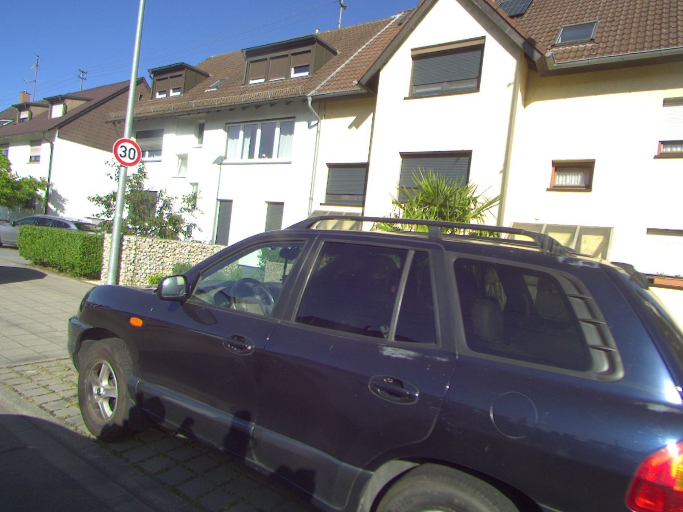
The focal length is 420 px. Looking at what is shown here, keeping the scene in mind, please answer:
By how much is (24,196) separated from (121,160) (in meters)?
18.2

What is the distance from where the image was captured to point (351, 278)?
219 cm

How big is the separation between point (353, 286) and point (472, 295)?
0.62 m

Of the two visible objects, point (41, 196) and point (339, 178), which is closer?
point (339, 178)

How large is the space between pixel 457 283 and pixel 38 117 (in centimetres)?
3690

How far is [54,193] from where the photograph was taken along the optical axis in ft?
84.1

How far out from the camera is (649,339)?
1.43 meters

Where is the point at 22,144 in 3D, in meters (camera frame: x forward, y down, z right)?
(28.20, -6.84, -20.38)

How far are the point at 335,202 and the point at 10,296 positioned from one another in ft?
29.0

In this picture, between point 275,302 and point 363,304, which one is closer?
point 363,304

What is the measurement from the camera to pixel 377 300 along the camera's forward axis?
203cm

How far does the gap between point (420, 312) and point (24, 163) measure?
107 feet

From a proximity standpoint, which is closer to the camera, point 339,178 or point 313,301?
point 313,301

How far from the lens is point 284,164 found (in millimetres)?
15168

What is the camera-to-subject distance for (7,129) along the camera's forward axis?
30.8 meters

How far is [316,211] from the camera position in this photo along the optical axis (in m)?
14.2

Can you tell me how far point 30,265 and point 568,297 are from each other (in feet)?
50.0

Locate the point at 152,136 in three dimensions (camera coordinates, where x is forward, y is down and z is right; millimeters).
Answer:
(20006, -5294, -8692)

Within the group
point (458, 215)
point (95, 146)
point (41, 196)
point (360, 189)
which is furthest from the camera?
point (95, 146)

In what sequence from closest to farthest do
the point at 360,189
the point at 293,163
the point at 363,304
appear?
the point at 363,304, the point at 360,189, the point at 293,163

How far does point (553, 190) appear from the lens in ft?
33.5

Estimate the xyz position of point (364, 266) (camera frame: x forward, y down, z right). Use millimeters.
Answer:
(2167, 50, 119)

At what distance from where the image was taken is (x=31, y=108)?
30.1m
